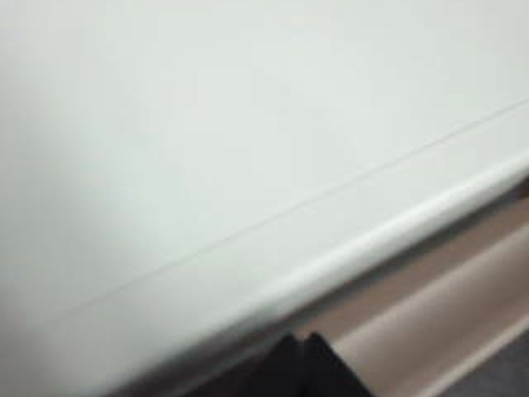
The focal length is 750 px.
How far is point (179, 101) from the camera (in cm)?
14.2
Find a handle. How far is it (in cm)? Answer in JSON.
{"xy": [432, 318], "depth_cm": 14.6}
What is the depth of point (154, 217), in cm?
12.6
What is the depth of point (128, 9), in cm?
15.1
